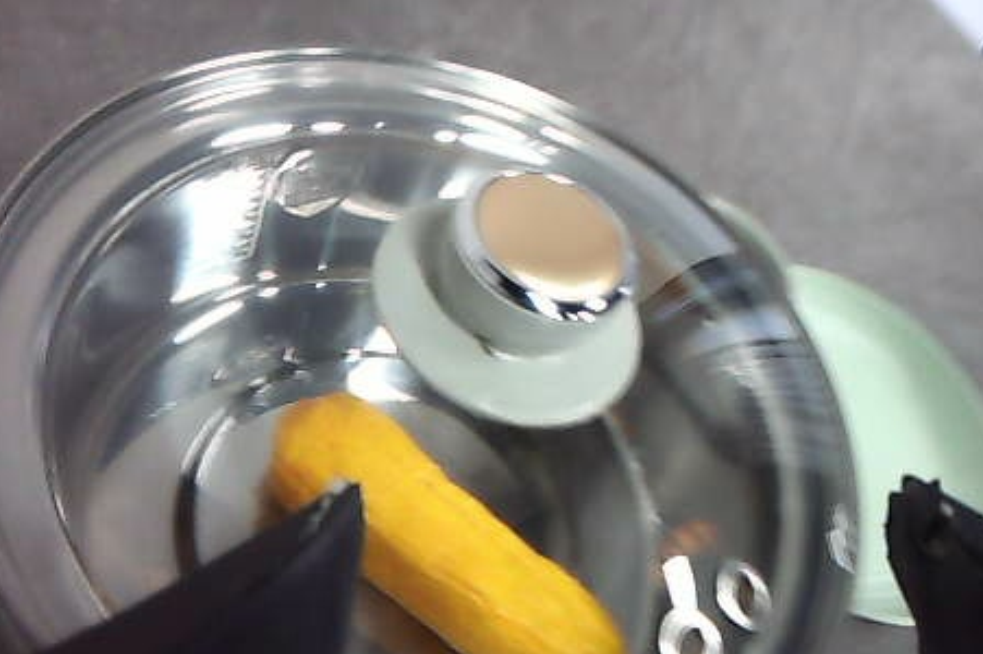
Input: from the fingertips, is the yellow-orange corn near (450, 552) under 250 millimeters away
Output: yep
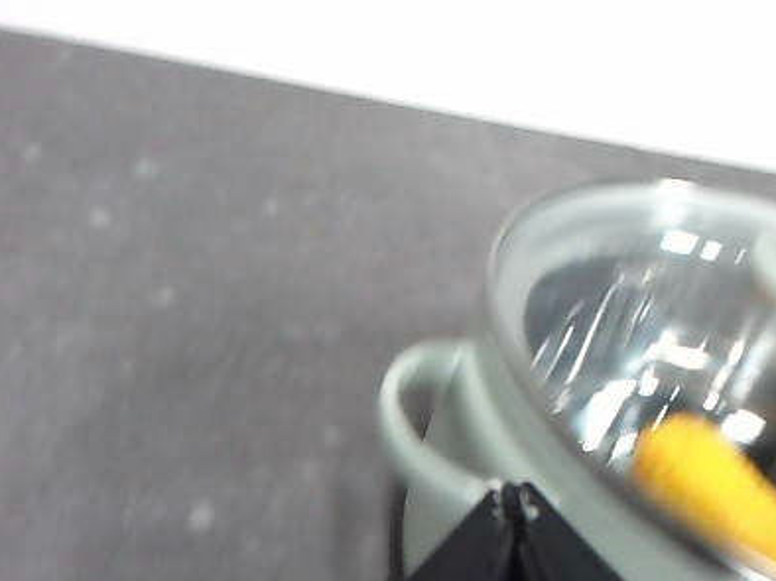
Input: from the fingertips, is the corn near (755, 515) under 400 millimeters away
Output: yep
